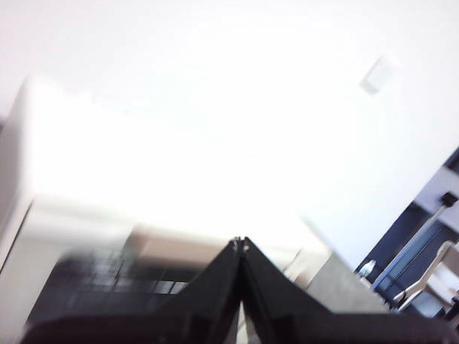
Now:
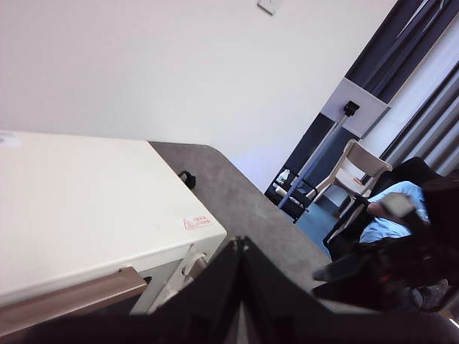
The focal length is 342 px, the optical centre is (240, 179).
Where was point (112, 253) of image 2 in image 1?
[243, 226]
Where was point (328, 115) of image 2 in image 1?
[422, 204]
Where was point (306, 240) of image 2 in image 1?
hidden
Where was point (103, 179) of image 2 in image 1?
[232, 181]
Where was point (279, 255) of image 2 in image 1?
hidden
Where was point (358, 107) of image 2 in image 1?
[457, 199]
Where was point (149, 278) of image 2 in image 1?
hidden
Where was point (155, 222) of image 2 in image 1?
[273, 220]
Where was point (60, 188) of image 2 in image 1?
[203, 175]
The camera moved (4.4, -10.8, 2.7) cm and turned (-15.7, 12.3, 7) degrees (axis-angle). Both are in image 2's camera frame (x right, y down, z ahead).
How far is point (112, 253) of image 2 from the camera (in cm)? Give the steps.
Same point in image 1: (243, 226)
Lens distortion: small
With the camera's turn undone = (243, 226) rotated by (15.7, -12.3, -7) degrees = (168, 135)
Disparity in y = 135 - 253 = -118 px
Pixels from centre = 135 - 179 = -44 px
Depth = (focal length * move down - pixels from centre * move ahead) / disparity = (342 * (-10.8) - (-44) * 2.7) / (-118) = (-3693.6 - (-118.8)) / (-118) = -3574.8 / (-118) = 30.3 cm
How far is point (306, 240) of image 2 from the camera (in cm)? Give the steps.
Same point in image 1: hidden, so can't triangulate
Depth ~ 99.1 cm
